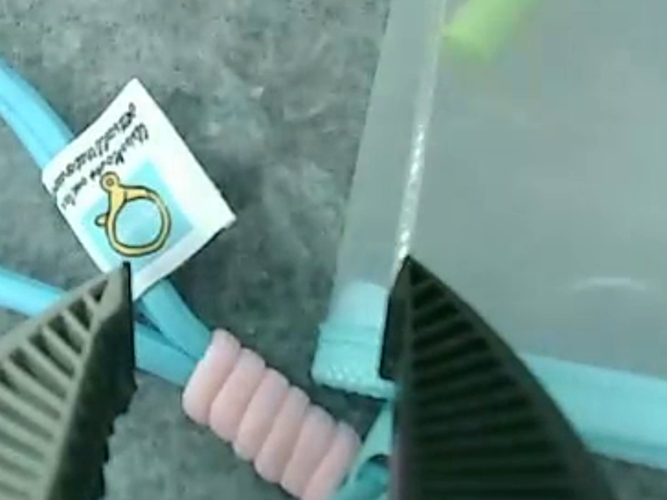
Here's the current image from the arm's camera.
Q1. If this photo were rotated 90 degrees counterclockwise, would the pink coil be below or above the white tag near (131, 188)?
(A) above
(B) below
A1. (A)

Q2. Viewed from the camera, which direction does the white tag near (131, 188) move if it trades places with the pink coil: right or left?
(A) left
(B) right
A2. (B)

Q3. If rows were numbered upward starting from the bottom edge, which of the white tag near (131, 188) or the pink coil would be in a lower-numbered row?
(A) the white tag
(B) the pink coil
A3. (B)

